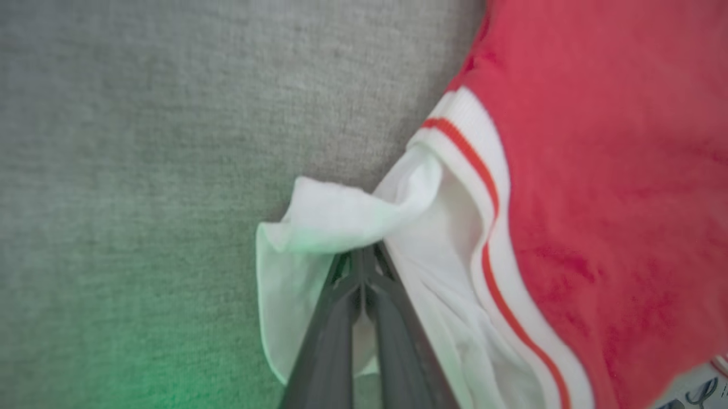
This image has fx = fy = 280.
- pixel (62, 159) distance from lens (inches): 2.5
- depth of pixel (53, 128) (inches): 2.5
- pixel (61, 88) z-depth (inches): 2.5
